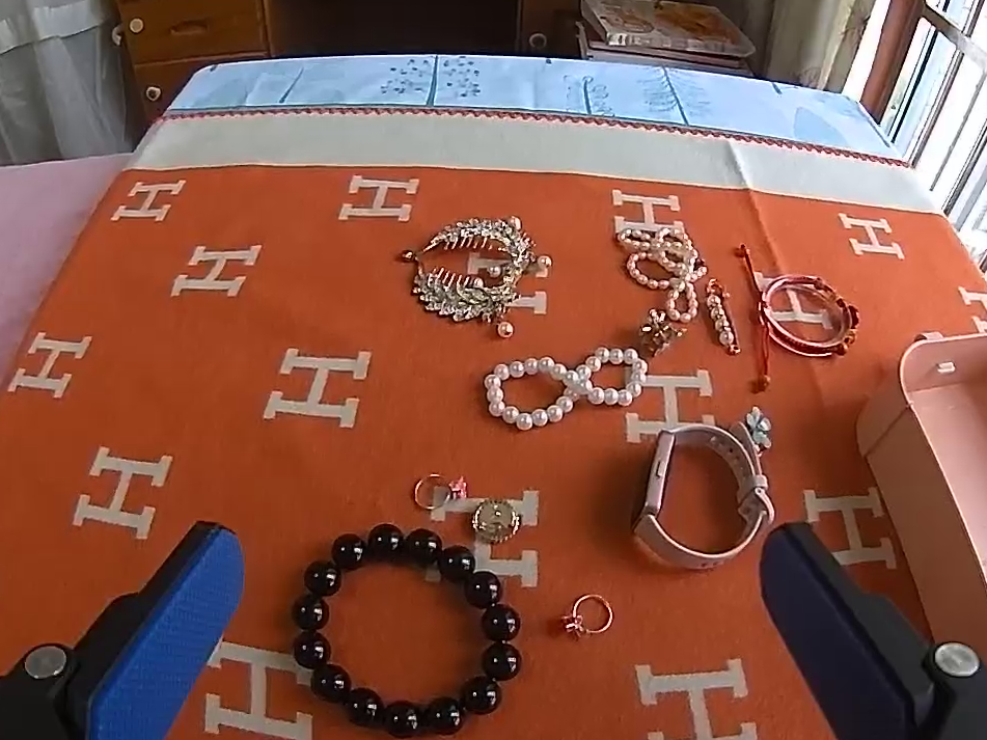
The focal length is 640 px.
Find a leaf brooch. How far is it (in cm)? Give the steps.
Location: (482, 294)
Endpoints: (432, 312), (530, 238)
Size in pixels = sqrt((530 - 432)^2 + (312 - 238)^2) = 123 px
Real size ≈ 7.2 cm
Depth = focal length * real size / size in pixels = 640 * 7.2 / 123 = 37.5 cm
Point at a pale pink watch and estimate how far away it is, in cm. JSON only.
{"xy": [741, 443], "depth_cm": 27.8}
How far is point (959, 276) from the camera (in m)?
0.39
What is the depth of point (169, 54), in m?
1.11
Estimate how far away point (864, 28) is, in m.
0.61
